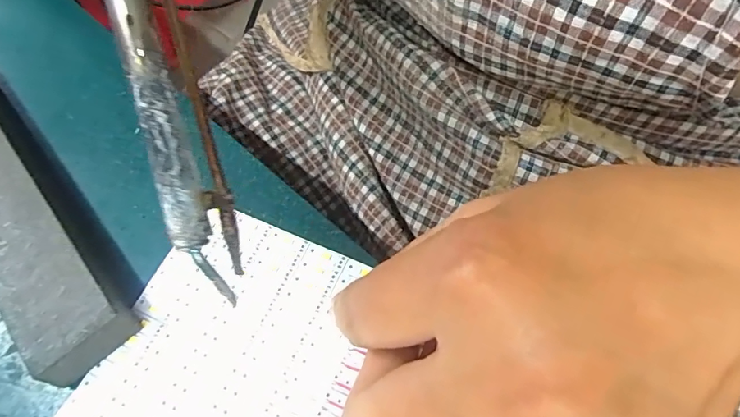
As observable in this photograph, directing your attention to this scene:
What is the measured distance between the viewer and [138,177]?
219mm

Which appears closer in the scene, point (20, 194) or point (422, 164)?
point (20, 194)

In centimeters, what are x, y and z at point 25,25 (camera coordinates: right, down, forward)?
(-20.1, -10.7, 27.3)

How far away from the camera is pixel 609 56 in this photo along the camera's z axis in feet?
0.483

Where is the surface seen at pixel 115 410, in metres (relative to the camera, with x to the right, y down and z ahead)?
(-0.090, 0.071, 0.175)

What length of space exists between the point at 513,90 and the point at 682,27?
102mm

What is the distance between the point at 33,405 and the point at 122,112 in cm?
13.3

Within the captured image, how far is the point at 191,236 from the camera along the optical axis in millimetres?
155

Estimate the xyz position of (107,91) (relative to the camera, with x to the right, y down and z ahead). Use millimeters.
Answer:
(-136, -61, 245)

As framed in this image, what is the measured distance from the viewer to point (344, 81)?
0.273 metres

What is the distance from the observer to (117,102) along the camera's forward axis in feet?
0.789

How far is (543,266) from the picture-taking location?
0.100m

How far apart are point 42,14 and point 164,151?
210mm

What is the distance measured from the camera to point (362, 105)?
270 millimetres

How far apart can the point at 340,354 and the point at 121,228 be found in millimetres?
111

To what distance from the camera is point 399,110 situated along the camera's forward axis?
0.863 ft

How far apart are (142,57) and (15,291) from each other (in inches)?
3.97

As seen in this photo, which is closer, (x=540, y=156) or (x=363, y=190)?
(x=540, y=156)

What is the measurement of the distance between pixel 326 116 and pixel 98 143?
119 mm

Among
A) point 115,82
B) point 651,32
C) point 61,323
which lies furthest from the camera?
point 115,82

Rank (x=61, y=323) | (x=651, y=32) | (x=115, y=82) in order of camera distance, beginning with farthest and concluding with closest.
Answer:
(x=115, y=82) → (x=61, y=323) → (x=651, y=32)

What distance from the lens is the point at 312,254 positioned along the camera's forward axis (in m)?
0.197
